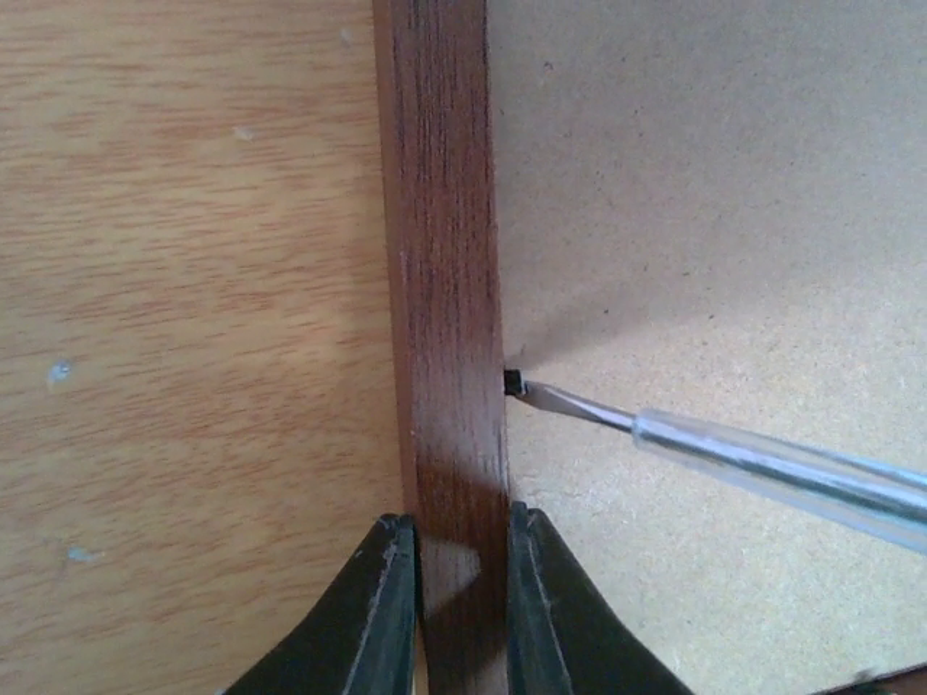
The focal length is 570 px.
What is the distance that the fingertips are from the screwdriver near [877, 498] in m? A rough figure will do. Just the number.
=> 0.10
